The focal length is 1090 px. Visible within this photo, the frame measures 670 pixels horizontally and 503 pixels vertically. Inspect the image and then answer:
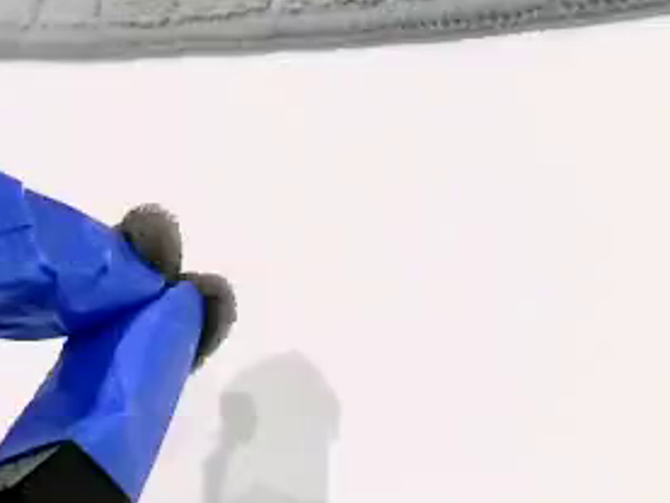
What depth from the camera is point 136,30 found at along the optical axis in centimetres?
20.7

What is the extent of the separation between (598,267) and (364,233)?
3.7cm

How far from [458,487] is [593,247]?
3.5 centimetres

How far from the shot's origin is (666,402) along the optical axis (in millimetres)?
131

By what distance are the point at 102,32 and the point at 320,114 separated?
0.209 ft

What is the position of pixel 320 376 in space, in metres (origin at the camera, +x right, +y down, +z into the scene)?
(-0.002, 0.018, 0.160)

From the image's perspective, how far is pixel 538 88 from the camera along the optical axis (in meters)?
0.150

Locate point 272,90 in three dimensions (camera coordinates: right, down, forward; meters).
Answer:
(-0.010, -0.027, 0.180)

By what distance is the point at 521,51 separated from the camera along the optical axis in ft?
0.504

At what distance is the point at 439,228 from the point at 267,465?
0.043 m

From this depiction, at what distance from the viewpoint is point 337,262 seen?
16.3cm

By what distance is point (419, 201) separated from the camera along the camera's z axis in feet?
0.515

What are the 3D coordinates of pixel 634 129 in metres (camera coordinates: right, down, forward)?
(0.038, -0.016, 0.141)

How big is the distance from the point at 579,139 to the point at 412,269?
0.096 ft

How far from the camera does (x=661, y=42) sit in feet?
0.463

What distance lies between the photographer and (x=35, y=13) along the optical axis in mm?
229

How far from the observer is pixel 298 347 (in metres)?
0.164
